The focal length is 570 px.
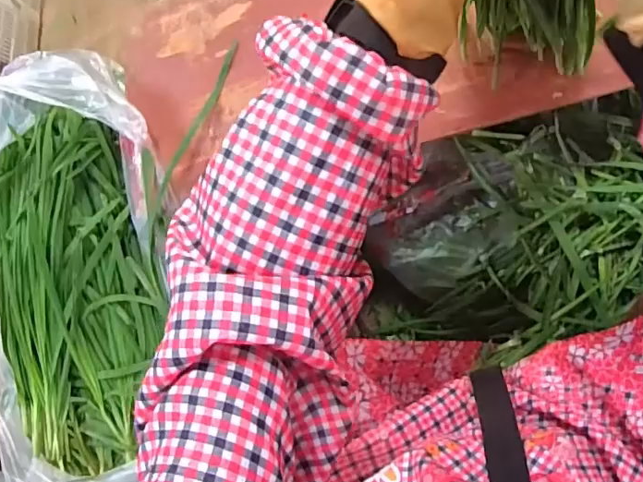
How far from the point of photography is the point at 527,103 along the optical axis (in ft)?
1.694

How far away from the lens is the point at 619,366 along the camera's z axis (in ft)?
1.359

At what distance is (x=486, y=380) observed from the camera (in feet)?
1.681

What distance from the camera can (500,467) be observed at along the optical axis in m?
0.410

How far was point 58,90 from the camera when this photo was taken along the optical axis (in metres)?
0.589

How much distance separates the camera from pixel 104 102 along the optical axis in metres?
0.611

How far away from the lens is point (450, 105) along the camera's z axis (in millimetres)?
547

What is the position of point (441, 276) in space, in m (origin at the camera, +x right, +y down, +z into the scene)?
(0.158, 0.048, 0.745)

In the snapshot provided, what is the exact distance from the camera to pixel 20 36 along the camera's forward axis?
120.0 centimetres

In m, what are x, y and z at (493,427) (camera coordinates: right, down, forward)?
(0.137, 0.162, 0.447)

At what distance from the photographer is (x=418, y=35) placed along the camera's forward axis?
27.2 centimetres

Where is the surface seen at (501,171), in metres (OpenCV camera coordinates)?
(0.205, -0.077, 0.625)
